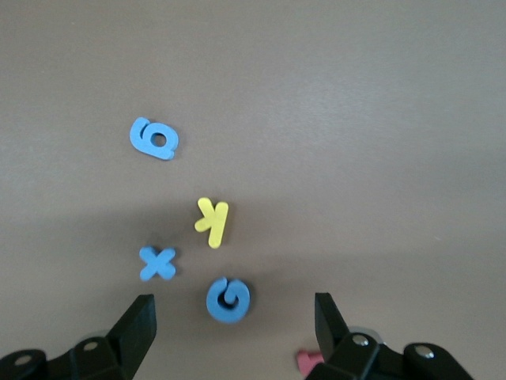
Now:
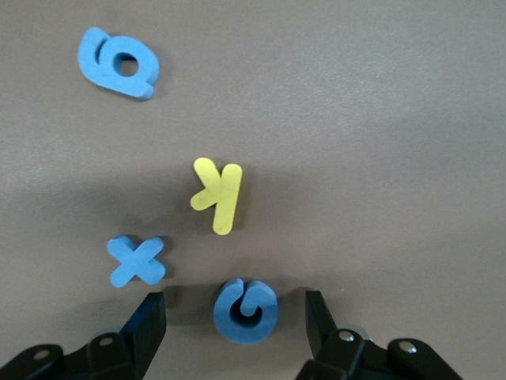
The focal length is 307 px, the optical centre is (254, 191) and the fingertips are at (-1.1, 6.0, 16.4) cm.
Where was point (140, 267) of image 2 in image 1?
[159, 267]
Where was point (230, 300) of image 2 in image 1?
[217, 292]
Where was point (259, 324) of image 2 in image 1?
[237, 309]
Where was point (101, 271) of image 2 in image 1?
[133, 270]
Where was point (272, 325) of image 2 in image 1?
[245, 310]
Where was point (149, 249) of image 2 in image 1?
[166, 256]
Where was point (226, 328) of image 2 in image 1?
[215, 311]
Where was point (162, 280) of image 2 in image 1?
[174, 277]
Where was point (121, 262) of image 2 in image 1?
[147, 264]
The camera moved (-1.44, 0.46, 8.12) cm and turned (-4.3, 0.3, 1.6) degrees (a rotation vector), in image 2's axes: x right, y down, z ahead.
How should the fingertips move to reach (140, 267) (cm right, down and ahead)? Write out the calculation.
In image 1: (159, 267)
Lens distortion: small
Corrected for the turn = (159, 267) rotated by (4.3, -0.3, -1.6) degrees = (161, 246)
Disparity in x = 161 - 140 = 21 px
Pixels from centre = 161 - 254 = -93 px
Depth = (focal length * move right - pixels from centre * move ahead) / disparity = (307 * (-1.44) - (-93) * 8.12) / 21 = (-442.08 - (-755.16)) / 21 = 313.08 / 21 = 14.9 cm
Right of the camera = (x - centre x) * depth / focal length = (140 - 254) * 14.9 / 307 = -5.5 cm
Down from the camera = (y - centre y) * depth / focal length = (267 - 191) * 14.9 / 307 = 3.7 cm
From the fingertips = (right, down, depth) - fingertips = (-5.5, 3.7, 14.9) - (-1.1, 6.0, 16.4) = (-4.4, -2.3, -1.5) cm
If I closed now, would that point be between the fingertips? no
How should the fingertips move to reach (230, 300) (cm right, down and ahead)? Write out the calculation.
In image 1: (217, 292)
Lens distortion: small
Corrected for the turn = (217, 292) rotated by (4.3, -0.3, -1.6) degrees = (219, 268)
Disparity in y = 268 - 300 = -32 px
Pixels from centre = 268 - 191 = 77 px
Depth = (focal length * move down - pixels from centre * move ahead) / disparity = (307 * 0.46 - 77 * 8.12) / (-32) = (141.22 - 625.24) / (-32) = -484.02 / (-32) = 15.1 cm
Right of the camera = (x - centre x) * depth / focal length = (230 - 254) * 15.1 / 307 = -1.2 cm
Down from the camera = (y - centre y) * depth / focal length = (300 - 191) * 15.1 / 307 = 5.4 cm
From the fingertips = (right, down, depth) - fingertips = (-1.2, 5.4, 15.1) - (-1.1, 6.0, 16.4) = (-0.1, -0.6, -1.3) cm
If I closed now, would that point be between the fingertips? yes
